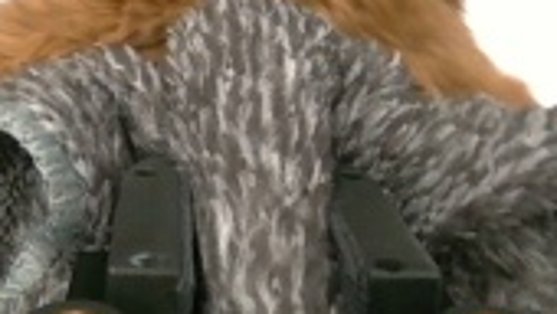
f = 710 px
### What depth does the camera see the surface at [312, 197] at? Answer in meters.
0.090 m

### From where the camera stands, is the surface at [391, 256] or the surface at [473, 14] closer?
the surface at [391, 256]

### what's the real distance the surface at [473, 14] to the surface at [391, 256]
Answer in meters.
0.245 m

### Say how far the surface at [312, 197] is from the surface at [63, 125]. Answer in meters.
0.036 m

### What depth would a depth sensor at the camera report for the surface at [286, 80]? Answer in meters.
0.107 m

